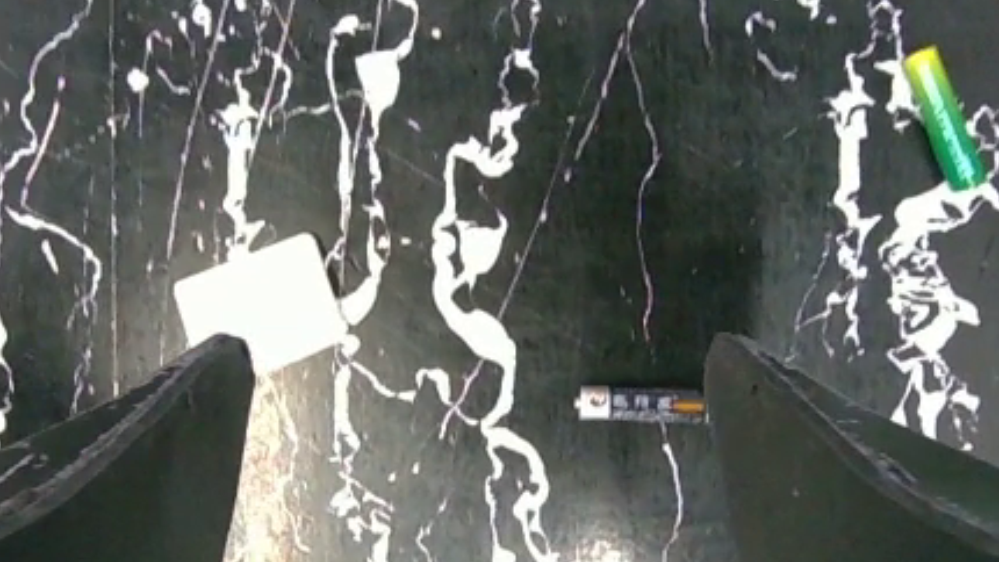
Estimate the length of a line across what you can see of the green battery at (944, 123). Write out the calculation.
True span ≈ 4.3 cm
Endpoints: (915, 51), (970, 187)
Apparent span = √((970 - 915)² + (187 - 51)²) = 147 px
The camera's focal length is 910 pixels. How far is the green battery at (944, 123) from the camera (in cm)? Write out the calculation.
Depth = focal length × true span / apparent span = 910 × 4.3 / 147 = 26.6 cm
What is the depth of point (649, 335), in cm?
28.0
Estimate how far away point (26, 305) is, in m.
0.300
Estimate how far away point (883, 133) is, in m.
0.273
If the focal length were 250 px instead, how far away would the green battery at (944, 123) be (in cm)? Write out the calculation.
Depth = focal length × true span / apparent span = 250 × 4.3 / 147 = 7.3 cm
